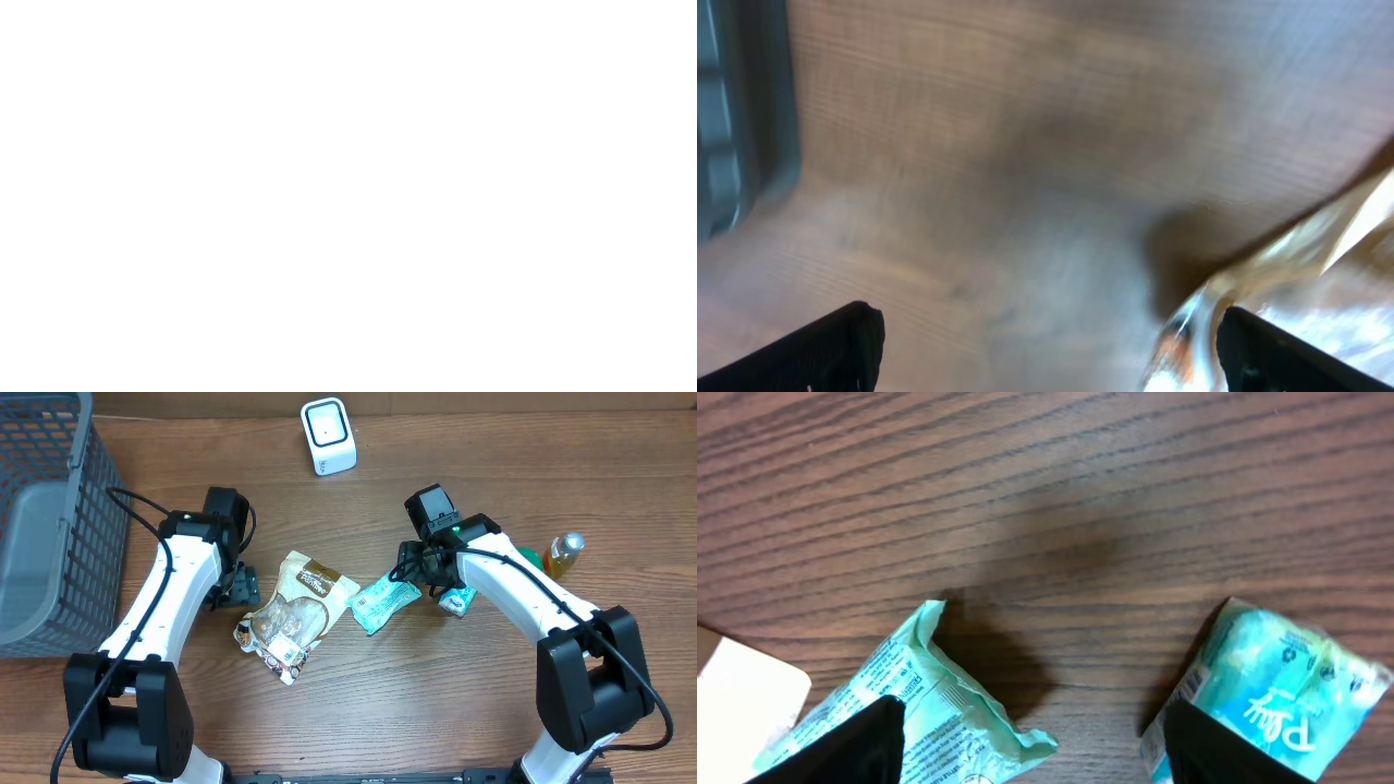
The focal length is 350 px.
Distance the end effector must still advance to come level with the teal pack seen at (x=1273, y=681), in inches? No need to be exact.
1 inch

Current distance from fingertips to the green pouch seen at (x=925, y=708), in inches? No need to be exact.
2 inches

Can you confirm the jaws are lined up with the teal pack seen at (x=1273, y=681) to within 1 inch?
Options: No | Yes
No

